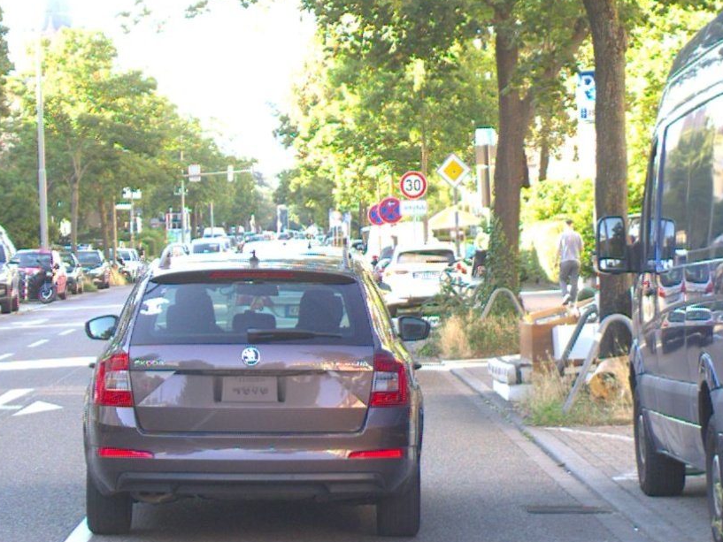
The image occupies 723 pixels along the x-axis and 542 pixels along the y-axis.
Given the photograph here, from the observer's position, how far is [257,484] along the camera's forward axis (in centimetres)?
1438

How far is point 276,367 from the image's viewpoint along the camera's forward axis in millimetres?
14493

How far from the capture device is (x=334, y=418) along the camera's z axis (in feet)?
47.6

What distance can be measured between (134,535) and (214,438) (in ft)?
3.24

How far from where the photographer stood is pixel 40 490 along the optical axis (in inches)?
736

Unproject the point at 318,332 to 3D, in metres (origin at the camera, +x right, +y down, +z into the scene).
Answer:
(-0.21, 0.29, 14.66)

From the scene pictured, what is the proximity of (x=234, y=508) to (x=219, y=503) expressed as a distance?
0.11 metres

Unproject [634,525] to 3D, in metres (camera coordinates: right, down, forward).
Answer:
(1.50, 1.39, 16.75)

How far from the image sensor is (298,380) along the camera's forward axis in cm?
1441

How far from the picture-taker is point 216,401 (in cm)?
1428

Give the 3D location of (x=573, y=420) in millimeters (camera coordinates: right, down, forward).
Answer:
(1727, 1212, 24822)

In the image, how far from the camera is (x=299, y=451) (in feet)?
47.2

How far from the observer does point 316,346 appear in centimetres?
1449

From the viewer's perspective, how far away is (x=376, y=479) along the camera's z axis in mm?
14376
